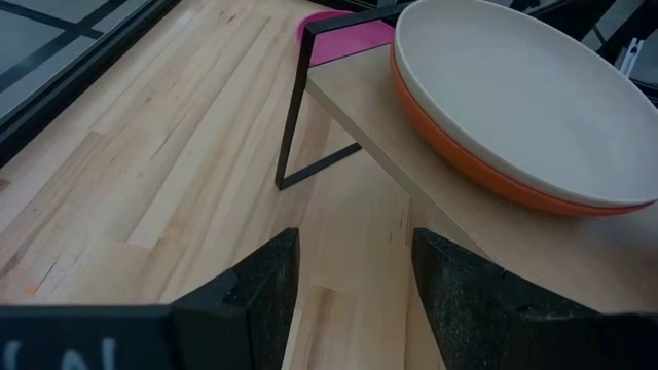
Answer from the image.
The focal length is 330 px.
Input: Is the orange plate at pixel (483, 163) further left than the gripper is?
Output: no
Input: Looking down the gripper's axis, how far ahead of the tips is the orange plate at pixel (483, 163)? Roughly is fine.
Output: approx. 3 in
